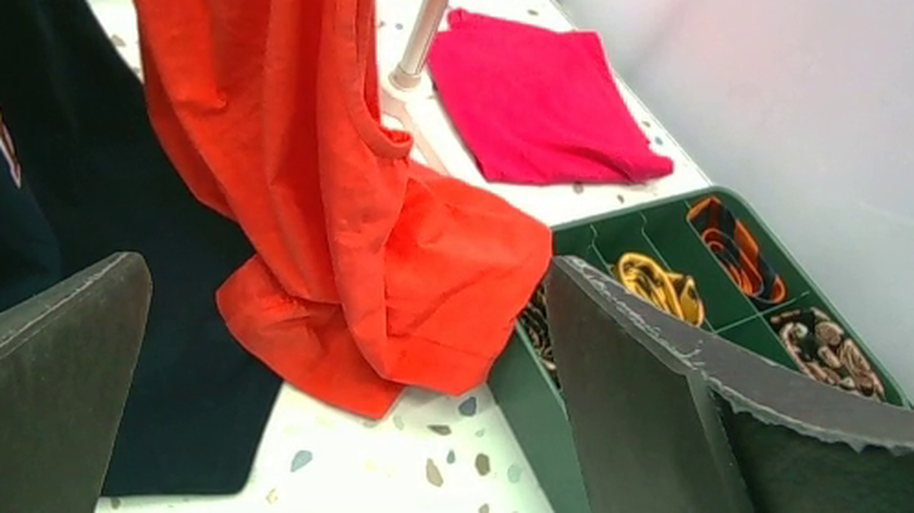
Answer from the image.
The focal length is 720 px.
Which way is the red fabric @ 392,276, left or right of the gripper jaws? Right.
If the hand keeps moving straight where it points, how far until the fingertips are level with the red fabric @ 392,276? Approximately 18.7 cm.
